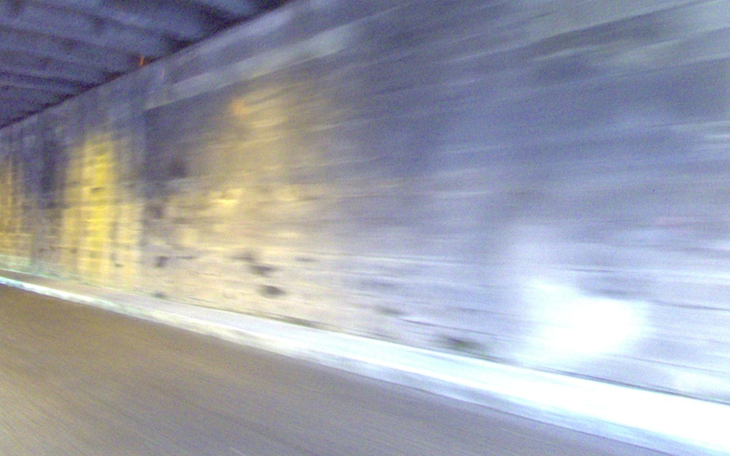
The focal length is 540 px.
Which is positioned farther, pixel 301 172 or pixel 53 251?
pixel 53 251

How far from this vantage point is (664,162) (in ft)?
12.8

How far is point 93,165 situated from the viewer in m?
12.2

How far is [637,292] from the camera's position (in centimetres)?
398

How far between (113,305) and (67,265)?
437 cm

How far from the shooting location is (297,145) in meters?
7.11

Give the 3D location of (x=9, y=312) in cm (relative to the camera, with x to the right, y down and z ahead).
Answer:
(-602, 140, 972)

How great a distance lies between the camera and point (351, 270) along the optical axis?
20.6 ft

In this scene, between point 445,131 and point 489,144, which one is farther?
point 445,131

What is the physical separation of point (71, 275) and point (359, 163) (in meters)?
9.71

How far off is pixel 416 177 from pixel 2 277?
1369 centimetres

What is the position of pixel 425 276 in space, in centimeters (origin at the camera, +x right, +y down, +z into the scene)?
(62, 47, 548)

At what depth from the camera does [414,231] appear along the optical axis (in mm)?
5607

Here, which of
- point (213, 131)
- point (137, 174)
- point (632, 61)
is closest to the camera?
point (632, 61)

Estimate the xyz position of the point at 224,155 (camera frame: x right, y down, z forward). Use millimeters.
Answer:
(-2103, -1072, 8345)

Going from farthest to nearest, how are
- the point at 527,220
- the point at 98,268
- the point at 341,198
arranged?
the point at 98,268, the point at 341,198, the point at 527,220

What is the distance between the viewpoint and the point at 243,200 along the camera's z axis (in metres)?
7.92

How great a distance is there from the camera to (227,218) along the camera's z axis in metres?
8.24

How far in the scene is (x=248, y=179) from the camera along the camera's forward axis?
7.87m

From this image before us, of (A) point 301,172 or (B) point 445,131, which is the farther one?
(A) point 301,172

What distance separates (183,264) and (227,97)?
282 centimetres

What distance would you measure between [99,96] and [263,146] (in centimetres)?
640

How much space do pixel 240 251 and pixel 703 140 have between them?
604 centimetres
